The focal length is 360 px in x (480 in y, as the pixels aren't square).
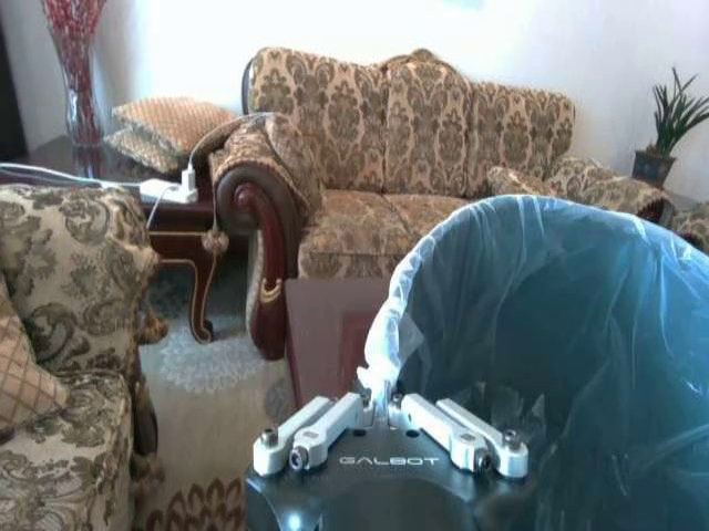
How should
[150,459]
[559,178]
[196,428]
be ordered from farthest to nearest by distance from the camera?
1. [559,178]
2. [196,428]
3. [150,459]

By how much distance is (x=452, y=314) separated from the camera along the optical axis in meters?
0.270

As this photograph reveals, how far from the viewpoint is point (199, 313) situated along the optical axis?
1.576 m

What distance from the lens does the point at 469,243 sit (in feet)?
0.902

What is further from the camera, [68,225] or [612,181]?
[612,181]

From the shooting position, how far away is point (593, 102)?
266.6 cm

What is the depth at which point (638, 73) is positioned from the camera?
268.3cm

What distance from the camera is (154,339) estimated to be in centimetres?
111.0

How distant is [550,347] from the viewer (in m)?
0.288

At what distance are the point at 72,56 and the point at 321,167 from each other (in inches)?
48.12

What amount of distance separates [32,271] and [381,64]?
6.125ft

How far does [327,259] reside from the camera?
1.495m

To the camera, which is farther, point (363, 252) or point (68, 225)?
point (363, 252)

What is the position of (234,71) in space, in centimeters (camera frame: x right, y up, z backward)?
(-71.3, 85.0, -204.1)

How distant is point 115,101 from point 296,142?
1171 mm

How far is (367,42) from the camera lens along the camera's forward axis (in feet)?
7.143

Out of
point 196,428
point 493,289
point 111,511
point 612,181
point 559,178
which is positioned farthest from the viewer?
point 559,178

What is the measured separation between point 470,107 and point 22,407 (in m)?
2.186

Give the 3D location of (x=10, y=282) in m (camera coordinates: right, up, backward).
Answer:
(-0.729, -0.019, -0.748)

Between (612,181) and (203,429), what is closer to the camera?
(203,429)

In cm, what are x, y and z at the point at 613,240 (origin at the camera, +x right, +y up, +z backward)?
(19.3, 1.7, -27.3)

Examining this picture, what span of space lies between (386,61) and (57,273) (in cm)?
189.0

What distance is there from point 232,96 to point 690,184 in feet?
12.186
